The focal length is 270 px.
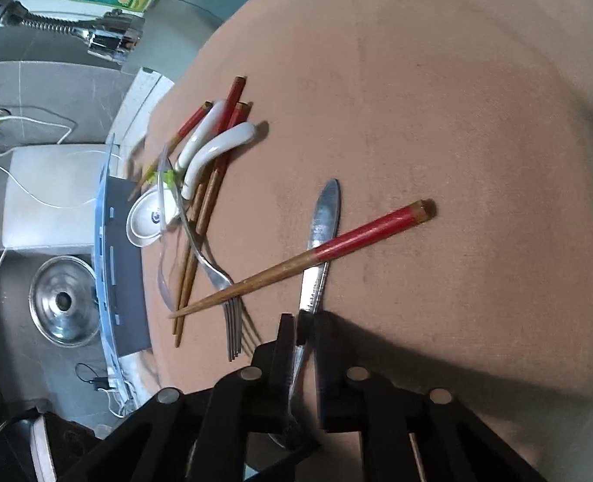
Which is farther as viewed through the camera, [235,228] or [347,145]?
[235,228]

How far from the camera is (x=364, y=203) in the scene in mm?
117

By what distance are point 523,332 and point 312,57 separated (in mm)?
178

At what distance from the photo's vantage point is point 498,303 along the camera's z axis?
7.7 cm

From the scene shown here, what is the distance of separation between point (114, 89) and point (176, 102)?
25.2 centimetres

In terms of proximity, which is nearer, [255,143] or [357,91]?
[357,91]

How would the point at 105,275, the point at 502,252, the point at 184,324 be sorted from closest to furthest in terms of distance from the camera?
1. the point at 502,252
2. the point at 184,324
3. the point at 105,275

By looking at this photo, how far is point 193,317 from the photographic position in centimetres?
22.6

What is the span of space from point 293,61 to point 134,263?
0.312 meters

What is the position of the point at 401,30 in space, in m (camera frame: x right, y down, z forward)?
(0.052, -0.107, 0.096)

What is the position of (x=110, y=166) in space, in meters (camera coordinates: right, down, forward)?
(-0.504, -0.204, 0.578)

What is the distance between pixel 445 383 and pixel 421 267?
0.052 meters

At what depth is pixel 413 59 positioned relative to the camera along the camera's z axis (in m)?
0.095

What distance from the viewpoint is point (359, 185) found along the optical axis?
119 millimetres

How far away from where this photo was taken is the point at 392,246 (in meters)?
0.108

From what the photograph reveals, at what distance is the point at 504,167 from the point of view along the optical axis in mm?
74

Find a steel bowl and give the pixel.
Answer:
[64,302]

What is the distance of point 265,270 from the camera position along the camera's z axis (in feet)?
0.498
